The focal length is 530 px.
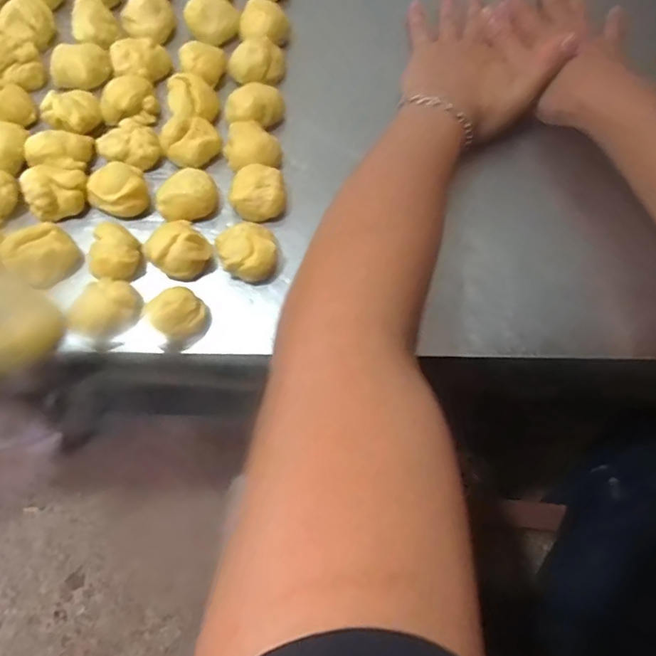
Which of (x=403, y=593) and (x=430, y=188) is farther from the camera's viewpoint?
(x=430, y=188)

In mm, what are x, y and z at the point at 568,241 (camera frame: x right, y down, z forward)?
(196, -70, 432)

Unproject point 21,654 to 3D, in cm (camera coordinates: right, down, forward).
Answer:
(-55.3, 59.0, 95.8)

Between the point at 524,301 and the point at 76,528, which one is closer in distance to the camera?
the point at 524,301

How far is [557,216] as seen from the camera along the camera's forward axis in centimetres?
44.0

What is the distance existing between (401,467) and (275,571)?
0.189 feet

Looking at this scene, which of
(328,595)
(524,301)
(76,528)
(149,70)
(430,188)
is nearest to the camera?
(328,595)

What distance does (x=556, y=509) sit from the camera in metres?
0.66

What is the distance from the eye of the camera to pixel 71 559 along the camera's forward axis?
1032 millimetres

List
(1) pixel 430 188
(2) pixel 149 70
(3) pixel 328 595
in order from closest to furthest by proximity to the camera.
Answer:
(3) pixel 328 595, (1) pixel 430 188, (2) pixel 149 70

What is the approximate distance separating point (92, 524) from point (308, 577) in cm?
104.5

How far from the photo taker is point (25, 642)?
3.176 ft

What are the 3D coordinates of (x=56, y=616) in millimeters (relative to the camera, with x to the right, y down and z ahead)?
(-506, 538, 990)

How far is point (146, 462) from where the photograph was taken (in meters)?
1.08

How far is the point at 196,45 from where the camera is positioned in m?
0.45

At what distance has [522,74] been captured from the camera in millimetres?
449

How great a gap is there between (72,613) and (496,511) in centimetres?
81.3

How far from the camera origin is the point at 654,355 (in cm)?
40.1

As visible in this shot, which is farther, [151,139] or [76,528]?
[76,528]

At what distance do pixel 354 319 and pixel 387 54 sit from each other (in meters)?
0.36

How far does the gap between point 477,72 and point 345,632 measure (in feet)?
1.47

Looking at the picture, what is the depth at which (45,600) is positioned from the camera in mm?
999

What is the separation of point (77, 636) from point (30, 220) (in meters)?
0.88
